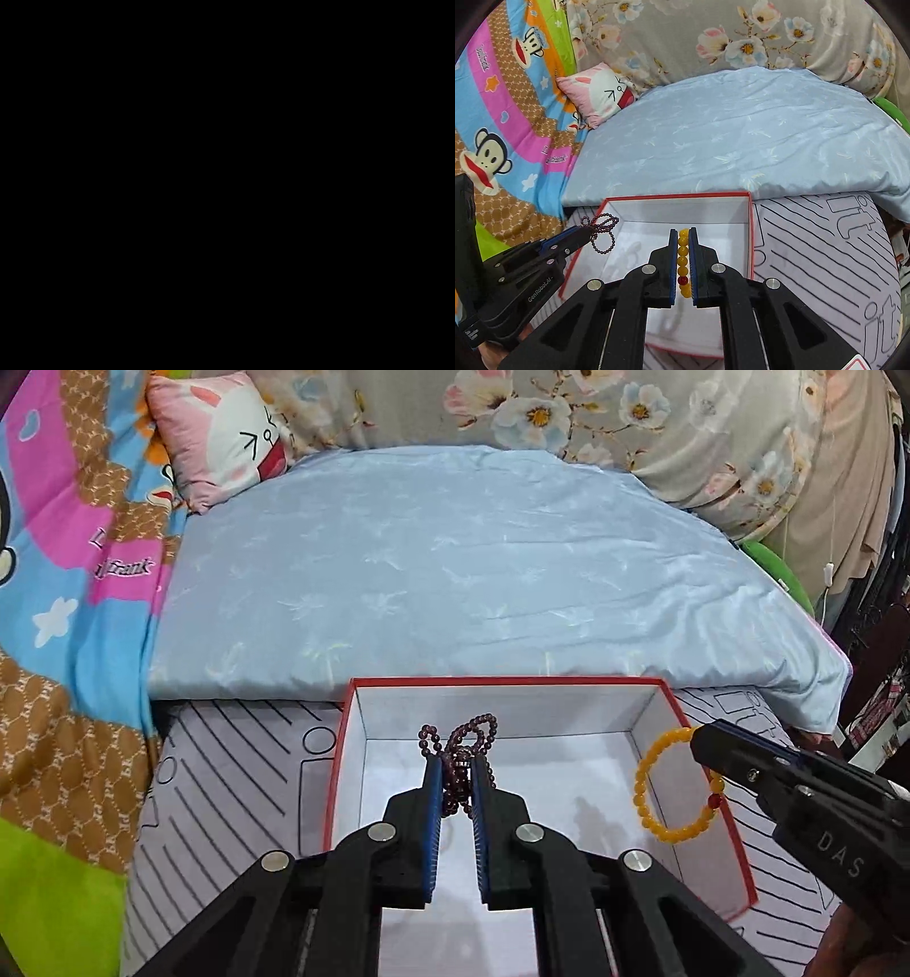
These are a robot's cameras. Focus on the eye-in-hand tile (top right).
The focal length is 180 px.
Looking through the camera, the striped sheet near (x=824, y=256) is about 17 centimetres away.
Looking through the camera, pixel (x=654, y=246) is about 26 centimetres away.
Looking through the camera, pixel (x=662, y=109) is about 61 centimetres away.
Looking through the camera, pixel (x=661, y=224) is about 29 centimetres away.
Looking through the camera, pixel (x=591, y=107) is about 68 centimetres away.
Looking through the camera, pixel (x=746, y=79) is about 66 centimetres away.
